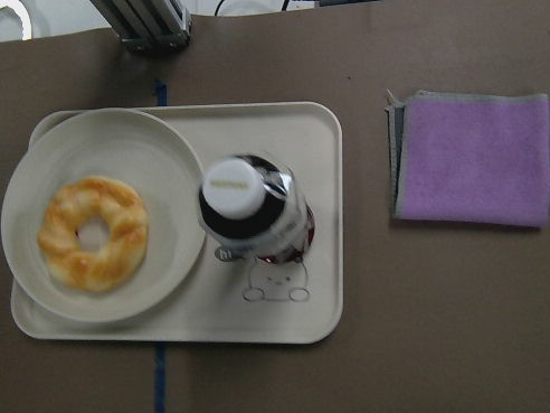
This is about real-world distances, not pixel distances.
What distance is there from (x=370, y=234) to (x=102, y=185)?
9.72 inches

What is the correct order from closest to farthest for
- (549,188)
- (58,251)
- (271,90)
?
(549,188) < (58,251) < (271,90)

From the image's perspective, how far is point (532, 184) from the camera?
0.432 m

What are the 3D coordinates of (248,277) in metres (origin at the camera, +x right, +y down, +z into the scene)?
(-0.024, 0.064, 0.470)

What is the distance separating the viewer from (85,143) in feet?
1.658

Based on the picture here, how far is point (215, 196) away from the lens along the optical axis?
0.322 metres

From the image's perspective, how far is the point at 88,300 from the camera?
479mm

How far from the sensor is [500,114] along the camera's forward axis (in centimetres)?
45.4

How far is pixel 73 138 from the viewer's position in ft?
1.646

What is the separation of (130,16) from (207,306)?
27.0cm

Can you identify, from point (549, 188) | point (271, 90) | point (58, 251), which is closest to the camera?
point (549, 188)

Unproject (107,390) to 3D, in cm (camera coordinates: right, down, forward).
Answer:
(-15.1, 16.6, 47.1)

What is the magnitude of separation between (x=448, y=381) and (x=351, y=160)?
0.210m

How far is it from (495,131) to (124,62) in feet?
1.201

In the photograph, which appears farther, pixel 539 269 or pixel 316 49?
pixel 316 49

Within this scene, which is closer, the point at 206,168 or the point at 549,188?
the point at 549,188

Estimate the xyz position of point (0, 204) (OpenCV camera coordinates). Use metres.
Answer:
(-0.274, -0.002, 0.523)

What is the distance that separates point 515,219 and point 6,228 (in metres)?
0.456

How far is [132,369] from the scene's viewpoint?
471mm

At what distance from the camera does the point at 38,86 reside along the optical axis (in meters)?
0.542

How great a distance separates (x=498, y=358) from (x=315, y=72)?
30.6cm

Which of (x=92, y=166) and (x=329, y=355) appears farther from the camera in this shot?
(x=92, y=166)

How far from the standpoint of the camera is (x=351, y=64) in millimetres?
497
